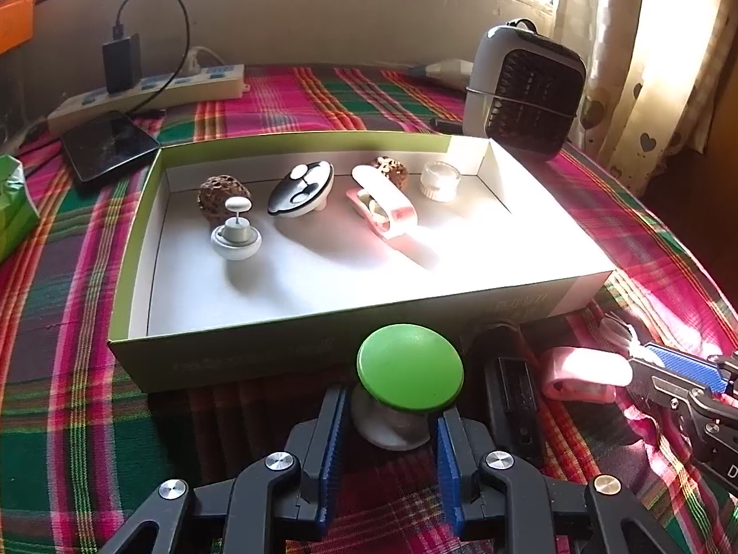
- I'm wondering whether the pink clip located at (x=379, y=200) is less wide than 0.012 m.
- Nope.
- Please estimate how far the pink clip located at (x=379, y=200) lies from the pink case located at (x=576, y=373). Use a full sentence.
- The vector from the pink clip located at (x=379, y=200) to the pink case located at (x=576, y=373) has a length of 0.133 m.
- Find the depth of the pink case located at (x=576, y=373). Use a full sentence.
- Relative to the camera, the pink case located at (x=576, y=373) sits at a depth of 0.141 m.
